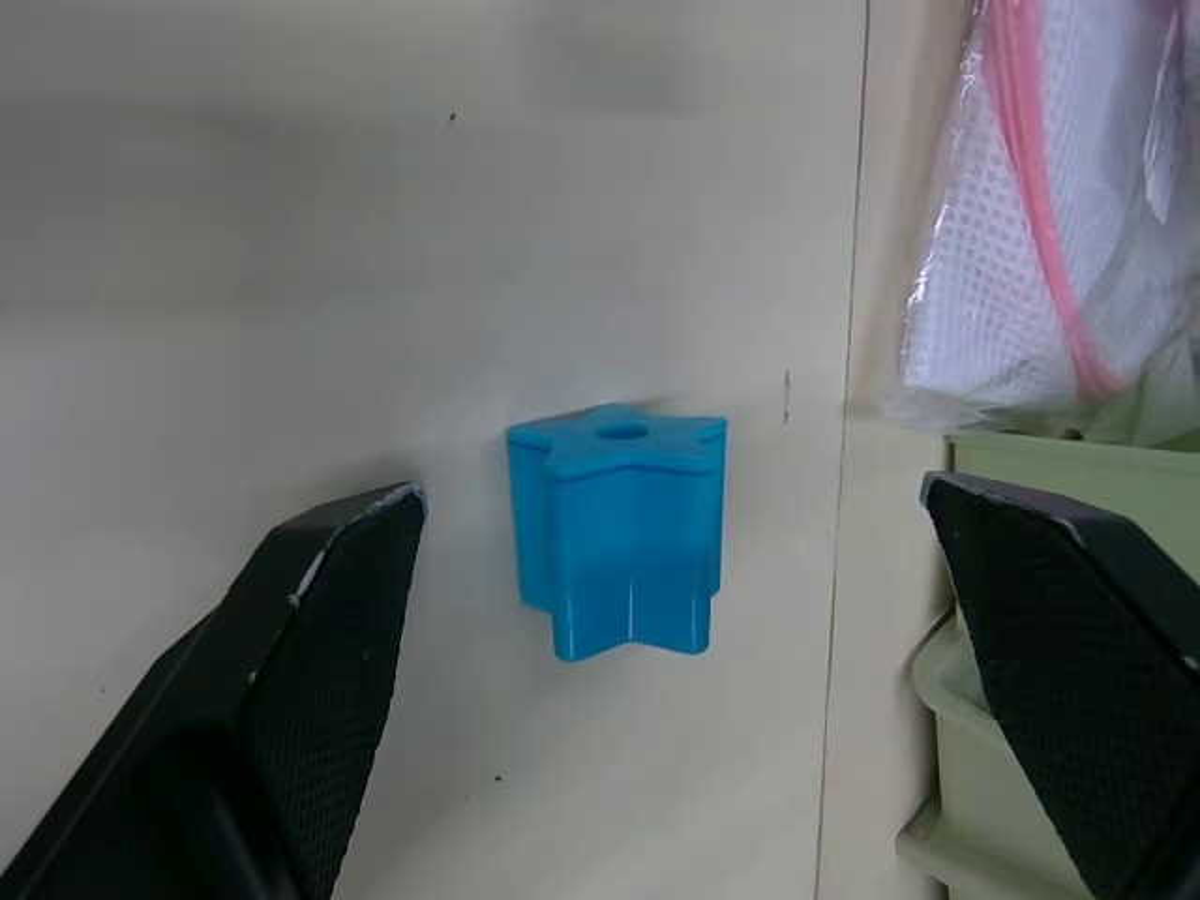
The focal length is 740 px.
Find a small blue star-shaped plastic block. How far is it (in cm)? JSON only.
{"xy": [623, 527], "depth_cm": 10.5}
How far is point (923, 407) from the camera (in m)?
0.205
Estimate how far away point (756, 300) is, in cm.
15.5
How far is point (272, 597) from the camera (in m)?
0.066
